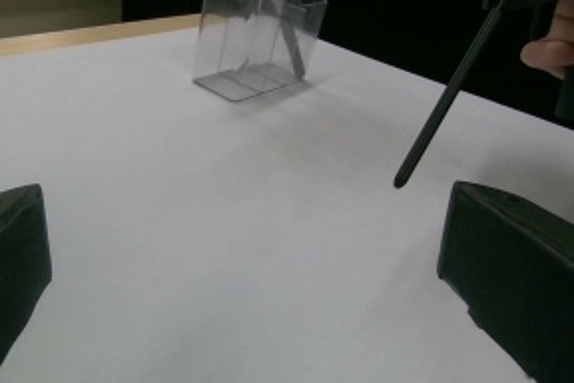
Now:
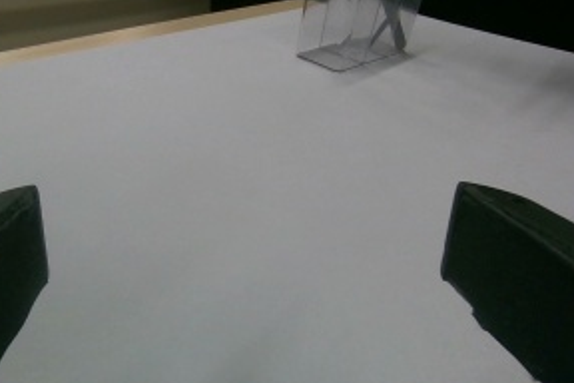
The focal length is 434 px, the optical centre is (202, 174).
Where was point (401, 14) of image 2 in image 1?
[300, 43]
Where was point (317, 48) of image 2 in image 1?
[215, 74]
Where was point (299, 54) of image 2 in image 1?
[196, 80]
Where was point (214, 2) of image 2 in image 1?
[125, 7]
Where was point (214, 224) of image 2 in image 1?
[65, 309]
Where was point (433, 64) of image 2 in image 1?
[332, 95]
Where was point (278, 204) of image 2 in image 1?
[149, 275]
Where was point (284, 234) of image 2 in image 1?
[152, 318]
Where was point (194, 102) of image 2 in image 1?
[67, 137]
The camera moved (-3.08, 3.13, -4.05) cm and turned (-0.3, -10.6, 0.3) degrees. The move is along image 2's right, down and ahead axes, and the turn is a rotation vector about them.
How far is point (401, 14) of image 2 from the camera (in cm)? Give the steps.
Match in image 1: (300, 43)
Lens distortion: small
Corrected for the turn = (300, 43) rotated by (0.3, 10.6, -0.3) degrees = (389, 32)
Disparity in y = 32 - 14 = 18 px
Pixels from centre = 32 - 174 = -142 px
Depth = (focal length × move down - pixels from centre × move ahead) / disparity = (434 × 3.13 - (-142) × (-4.05)) / 18 = (1358.42 - 575.1) / 18 = 783.32 / 18 = 43.5 cm
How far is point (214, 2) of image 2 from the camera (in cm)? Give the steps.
Match in image 1: (125, 7)
Lens distortion: small
Corrected for the turn = (125, 7) rotated by (0.3, 10.6, -0.3) degrees = (205, 7)
Disparity in x = 205 - 214 = -9 px, too small to triangulate
Depth by eye ≈ 148.7 cm
